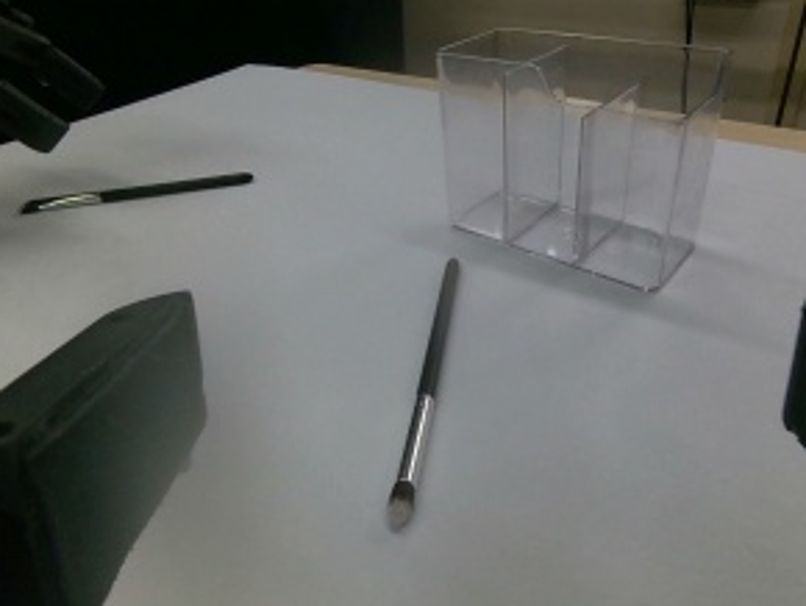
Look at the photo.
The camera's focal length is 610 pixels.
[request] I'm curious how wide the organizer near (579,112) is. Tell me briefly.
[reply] Close to 13.0 centimetres.
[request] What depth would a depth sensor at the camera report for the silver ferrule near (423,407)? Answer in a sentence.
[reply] It's roughly 22.9 centimetres from the lens.
